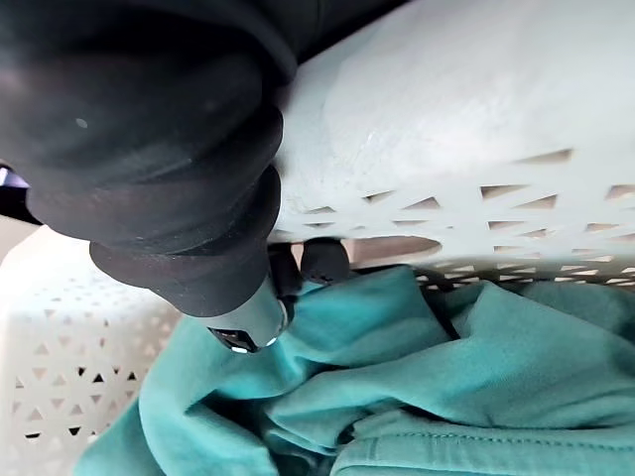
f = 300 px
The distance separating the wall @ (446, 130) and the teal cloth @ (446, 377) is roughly 7.5 cm.
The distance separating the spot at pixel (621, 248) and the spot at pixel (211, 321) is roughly 11.8 cm.
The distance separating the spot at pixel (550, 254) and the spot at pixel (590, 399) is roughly 4.3 cm.
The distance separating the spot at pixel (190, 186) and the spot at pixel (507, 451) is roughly 10.7 cm.
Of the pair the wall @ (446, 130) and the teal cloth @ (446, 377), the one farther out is the teal cloth.
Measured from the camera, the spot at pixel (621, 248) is 8.6 cm away.
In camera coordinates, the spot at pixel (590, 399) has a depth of 8.6 cm.
